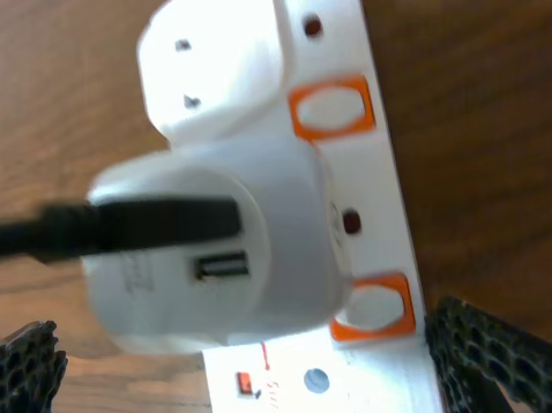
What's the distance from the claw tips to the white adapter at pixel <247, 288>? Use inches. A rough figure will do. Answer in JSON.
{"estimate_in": 1}
